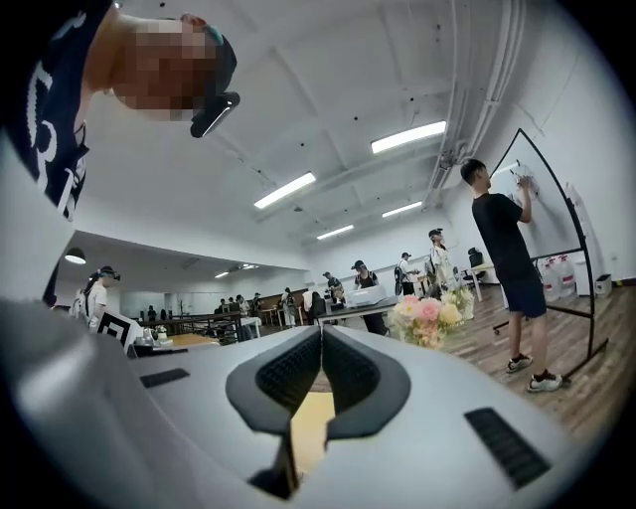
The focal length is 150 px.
Input: How far is point (272, 236) from point (318, 226)?
Options: 10 ft | 2 ft | 3 ft | 6 ft
Output: 6 ft
Input: How far is point (286, 220) from point (190, 217)?
Options: 26 ft | 6 ft | 9 ft | 16 ft
Output: 9 ft
Input: How far is point (231, 214) from point (424, 173)?
Options: 35 ft | 18 ft | 10 ft
Output: 18 ft
Input: Give me the range from the camera to point (424, 173).
Options: 18 ft | 12 ft
Output: 12 ft
Input: Is point (190, 217) more in the foreground than point (344, 227)?
Options: No | Yes
Output: Yes
Input: Please tell me the depth of point (286, 220) as seen from the camera.
Options: 16 ft | 32 ft | 64 ft
Output: 16 ft
Input: Along the viewing direction, how far away is point (318, 226)?
Options: 9 ft | 18 ft | 13 ft
Output: 18 ft
